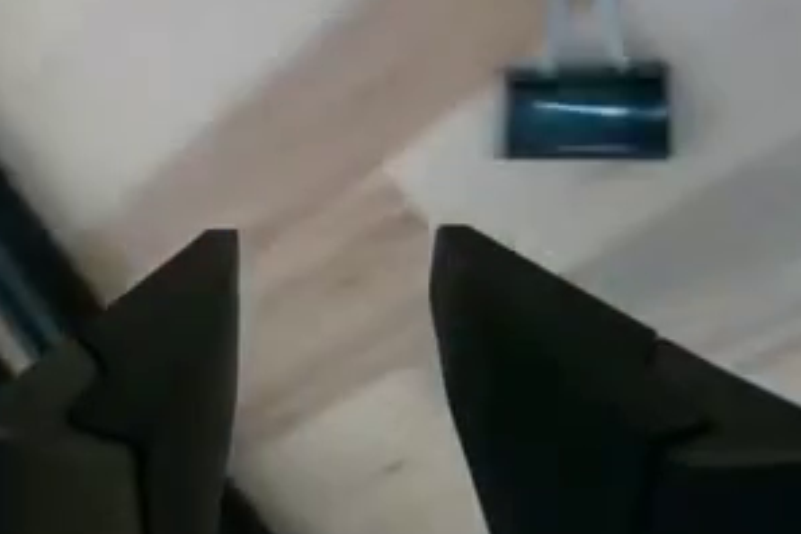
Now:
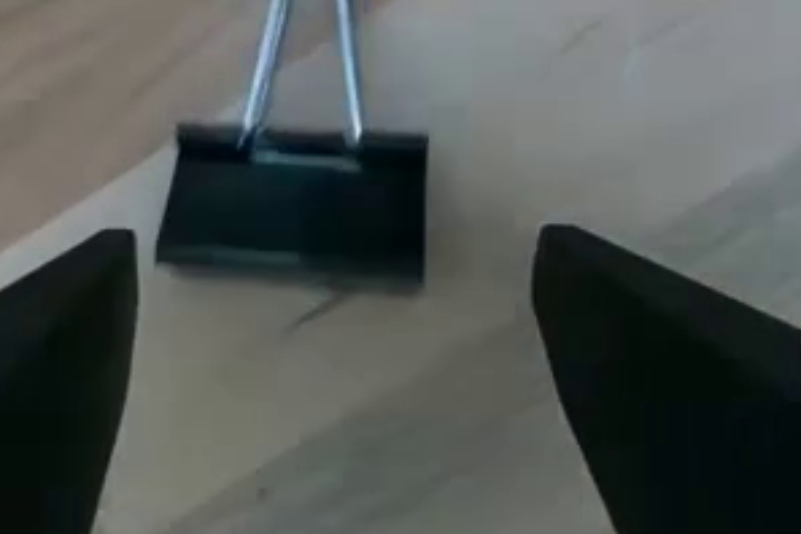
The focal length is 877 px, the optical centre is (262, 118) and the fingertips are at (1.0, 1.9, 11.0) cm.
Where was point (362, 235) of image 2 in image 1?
[628, 129]
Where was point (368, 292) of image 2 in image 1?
[633, 162]
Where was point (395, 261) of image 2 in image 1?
[649, 143]
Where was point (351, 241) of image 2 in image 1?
[622, 133]
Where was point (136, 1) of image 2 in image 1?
out of view
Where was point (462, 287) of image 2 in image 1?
[696, 154]
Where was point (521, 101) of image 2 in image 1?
[734, 33]
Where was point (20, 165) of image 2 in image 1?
[404, 97]
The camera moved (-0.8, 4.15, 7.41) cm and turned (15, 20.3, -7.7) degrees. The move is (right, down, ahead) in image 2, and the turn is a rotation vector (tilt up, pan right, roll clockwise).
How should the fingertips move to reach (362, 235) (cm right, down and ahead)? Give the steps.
In image 1: (628, 129)
Lens distortion: small
Corrected for the turn = (628, 129) rotated by (-15, -20.3, 7.7) degrees = (285, 384)
Disparity in y = 384 - 235 = 149 px
Pixels from centre = 384 - 118 = 266 px
Depth = (focal length * move down - pixels from centre * move ahead) / disparity = (877 * 4.15 - 266 * 7.41) / 149 = (3639.55 - 1971.06) / 149 = 1668.49 / 149 = 11.2 cm
Right of the camera = (x - centre x) * depth / focal length = (362 - 262) * 11.2 / 877 = 1.3 cm
Down from the camera = (y - centre y) * depth / focal length = (235 - 118) * 11.2 / 877 = 1.5 cm
Offset = (right, down, depth) - fingertips = (1.3, 1.5, 11.2) - (1.0, 1.9, 11.0) = (0.3, -0.4, 0.2) cm
If I closed now, would that point be between the fingertips? yes
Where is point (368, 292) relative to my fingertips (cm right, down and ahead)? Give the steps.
In image 1: (633, 162)
Lens distortion: small
Corrected for the turn = (633, 162) rotated by (-15, -20.3, 7.7) degrees = (287, 418)
Disparity in y = 418 - 292 = 126 px
Pixels from centre = 418 - 118 = 300 px
Depth = (focal length * move down - pixels from centre * move ahead) / disparity = (877 * 4.15 - 300 * 7.41) / 126 = (3639.55 - 2223) / 126 = 1416.55 / 126 = 11.2 cm
Right of the camera = (x - centre x) * depth / focal length = (368 - 262) * 11.2 / 877 = 1.4 cm
Down from the camera = (y - centre y) * depth / focal length = (292 - 118) * 11.2 / 877 = 2.2 cm
Offset = (right, down, depth) - fingertips = (1.4, 2.2, 11.2) - (1.0, 1.9, 11.0) = (0.4, 0.3, 0.2) cm
If I closed now, would that point be between the fingertips? yes
